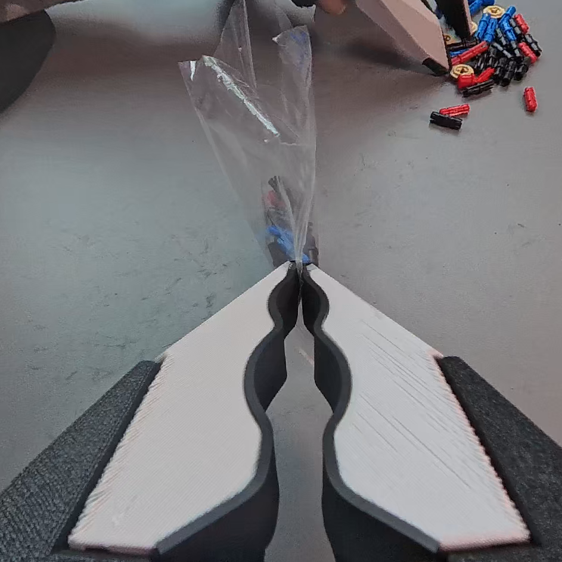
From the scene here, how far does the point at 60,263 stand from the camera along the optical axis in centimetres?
22.8

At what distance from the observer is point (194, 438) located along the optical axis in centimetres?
7.7

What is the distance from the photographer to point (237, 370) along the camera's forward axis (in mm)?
92

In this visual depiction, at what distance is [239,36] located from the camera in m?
0.23

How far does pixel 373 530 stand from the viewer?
0.07 metres

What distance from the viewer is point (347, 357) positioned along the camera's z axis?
0.10 m

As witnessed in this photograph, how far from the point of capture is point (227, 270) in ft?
0.71
